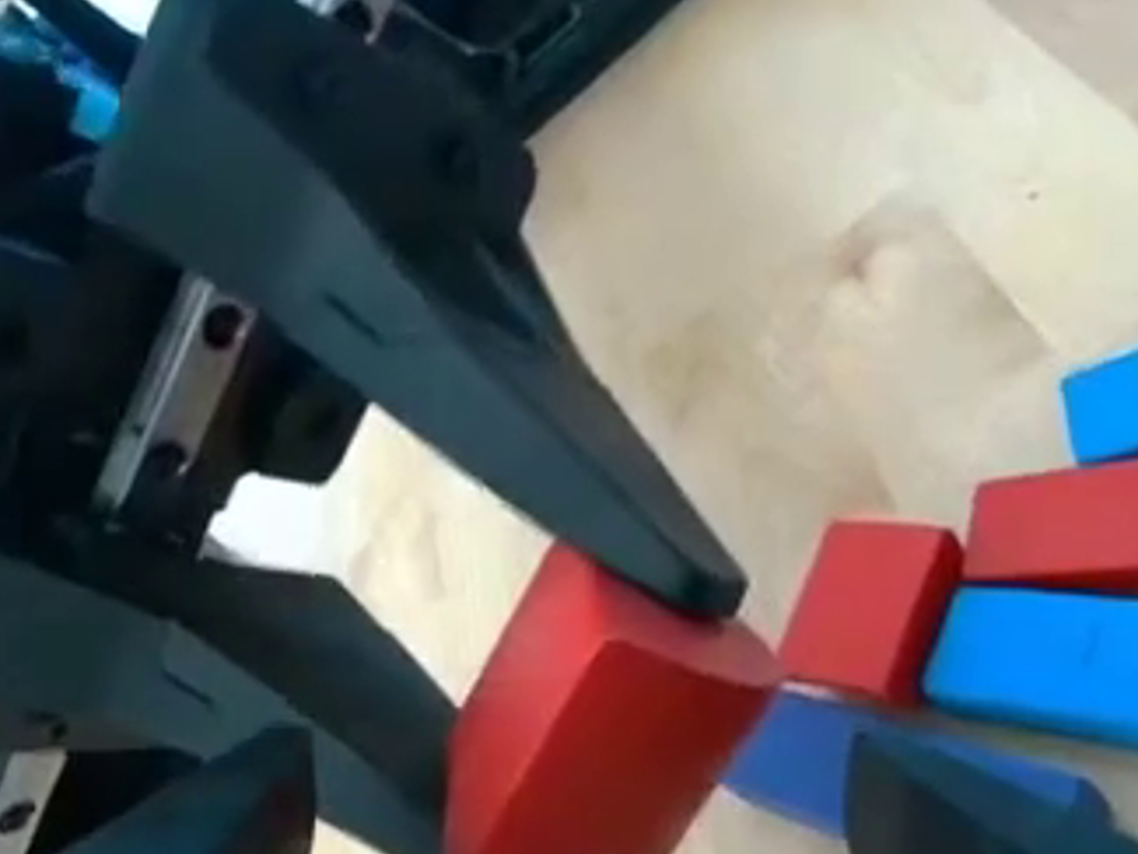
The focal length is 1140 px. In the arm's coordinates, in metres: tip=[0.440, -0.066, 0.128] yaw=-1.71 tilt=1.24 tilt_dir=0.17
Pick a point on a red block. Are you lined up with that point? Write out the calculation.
Red block: pixel (597, 747)
Going straight down, the gripper lands at: (597, 782)
Offset right in the picture ≈ 0.010 m
Offset up in the picture ≈ -0.008 m (measured in the arm's xy plane; from this camera angle, the point appears above the landing spot)
Picture right, in the arm's axes = (cos(yaw), sin(yaw)) = (cos(-1.71), sin(-1.71)) = (-0.139, -0.990)
Picture up, in the arm's axes = (-sin(yaw), cos(yaw)) = (0.990, -0.139)
Move = offset right · picture right + offset up · picture up = 0.010 · (-0.139, -0.990) + (-0.008) · (0.990, -0.139) = (-0.009, -0.009) m
Goal = tip + move = (0.440, -0.066) + (-0.009, -0.009) = (0.431, -0.075) m
Length of the move = √((-0.009)² + (-0.009)²) = 0.013 m
Lined up (within 0.02 m)? 0.013 < 0.02, so yes
